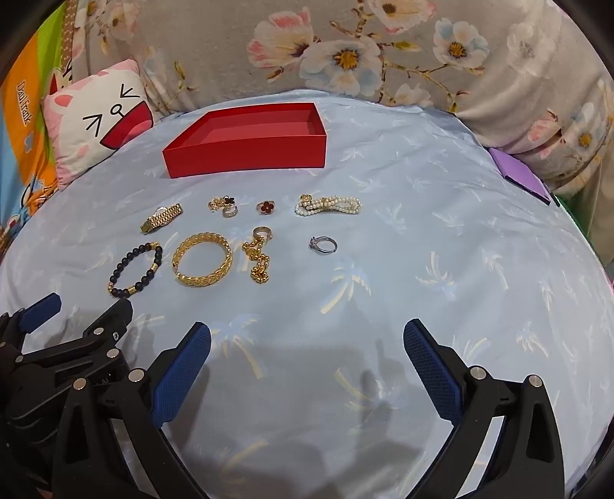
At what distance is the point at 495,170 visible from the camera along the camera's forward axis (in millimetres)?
408

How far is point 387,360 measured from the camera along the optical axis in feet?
0.47

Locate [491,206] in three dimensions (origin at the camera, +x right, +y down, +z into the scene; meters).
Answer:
(0.292, -0.082, 0.290)

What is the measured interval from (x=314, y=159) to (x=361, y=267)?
188 mm

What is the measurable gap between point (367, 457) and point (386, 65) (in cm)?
74.2

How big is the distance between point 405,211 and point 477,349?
0.568 feet

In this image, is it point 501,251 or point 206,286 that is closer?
point 206,286

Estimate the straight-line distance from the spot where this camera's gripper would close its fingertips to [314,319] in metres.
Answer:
0.04

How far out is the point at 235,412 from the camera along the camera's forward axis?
0.12 meters

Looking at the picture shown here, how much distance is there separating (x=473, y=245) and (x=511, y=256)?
0.212 feet

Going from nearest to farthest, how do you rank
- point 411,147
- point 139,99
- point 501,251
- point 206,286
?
1. point 206,286
2. point 501,251
3. point 411,147
4. point 139,99

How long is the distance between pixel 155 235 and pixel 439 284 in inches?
11.53

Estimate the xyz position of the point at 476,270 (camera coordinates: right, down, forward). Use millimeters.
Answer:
(170, 13, 198)

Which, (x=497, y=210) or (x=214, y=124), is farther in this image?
(x=214, y=124)

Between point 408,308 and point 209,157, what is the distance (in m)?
0.31

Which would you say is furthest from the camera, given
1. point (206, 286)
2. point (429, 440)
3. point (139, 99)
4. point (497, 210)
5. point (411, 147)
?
point (139, 99)

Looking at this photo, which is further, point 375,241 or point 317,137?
point 317,137

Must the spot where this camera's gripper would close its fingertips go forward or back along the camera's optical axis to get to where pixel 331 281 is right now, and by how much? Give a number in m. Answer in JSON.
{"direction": "forward", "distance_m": 0.060}

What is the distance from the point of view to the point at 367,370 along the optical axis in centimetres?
14.1

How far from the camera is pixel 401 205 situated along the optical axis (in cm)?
26.7

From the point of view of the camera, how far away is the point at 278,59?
1.536ft

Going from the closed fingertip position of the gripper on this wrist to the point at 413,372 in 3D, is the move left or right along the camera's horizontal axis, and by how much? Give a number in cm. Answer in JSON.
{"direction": "right", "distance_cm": 7.1}

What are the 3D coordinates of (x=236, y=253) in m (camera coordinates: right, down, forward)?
(-0.065, -0.004, 0.209)

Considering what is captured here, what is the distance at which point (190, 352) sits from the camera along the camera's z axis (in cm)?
8.7

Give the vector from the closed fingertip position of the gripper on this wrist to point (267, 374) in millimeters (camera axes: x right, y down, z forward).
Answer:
(-27, 38, 9)

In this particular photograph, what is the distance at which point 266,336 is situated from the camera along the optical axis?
0.16 m

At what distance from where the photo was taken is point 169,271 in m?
0.19
